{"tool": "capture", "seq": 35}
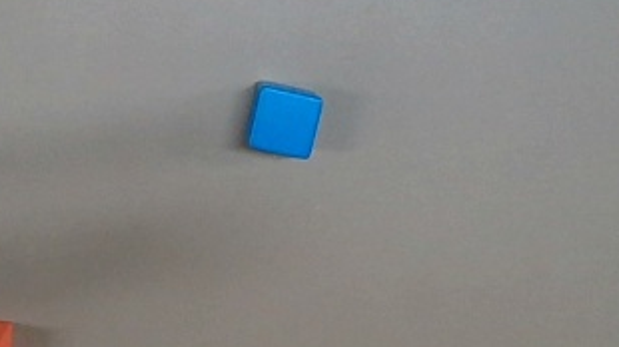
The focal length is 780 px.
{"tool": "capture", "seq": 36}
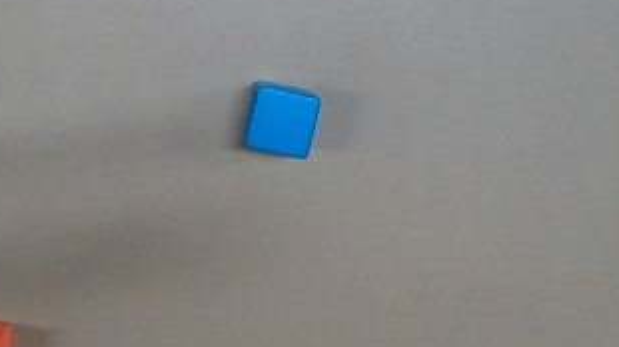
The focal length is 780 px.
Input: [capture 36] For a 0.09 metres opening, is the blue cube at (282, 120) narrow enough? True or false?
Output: true
